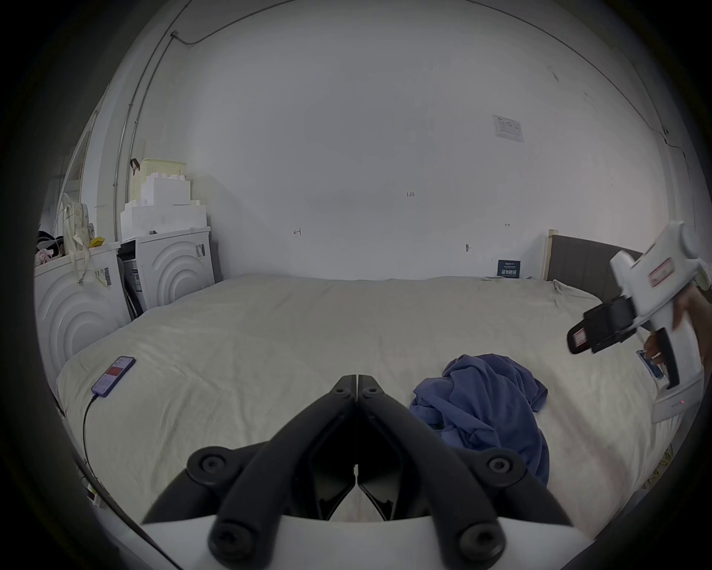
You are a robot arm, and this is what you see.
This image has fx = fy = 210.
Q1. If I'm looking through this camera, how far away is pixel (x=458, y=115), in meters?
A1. Maybe 0.865 meters.

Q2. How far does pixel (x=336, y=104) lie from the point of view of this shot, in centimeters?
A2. It's roughly 93.1 centimeters from the lens.

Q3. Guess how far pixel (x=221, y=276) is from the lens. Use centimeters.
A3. Approximately 132.4 centimeters.

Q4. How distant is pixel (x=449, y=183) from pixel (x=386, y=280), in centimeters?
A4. Straight line: 66.0 centimeters.

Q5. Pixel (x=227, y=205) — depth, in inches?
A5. Maybe 46.3 inches.

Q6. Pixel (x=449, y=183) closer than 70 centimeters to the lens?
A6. no

